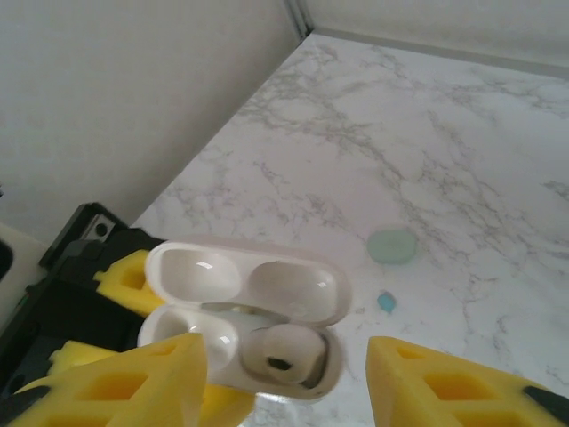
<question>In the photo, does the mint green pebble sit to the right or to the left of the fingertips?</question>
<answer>Right.</answer>
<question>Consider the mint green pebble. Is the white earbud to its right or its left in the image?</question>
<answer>Left.</answer>
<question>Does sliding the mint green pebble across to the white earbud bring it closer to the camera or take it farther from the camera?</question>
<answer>Closer.</answer>
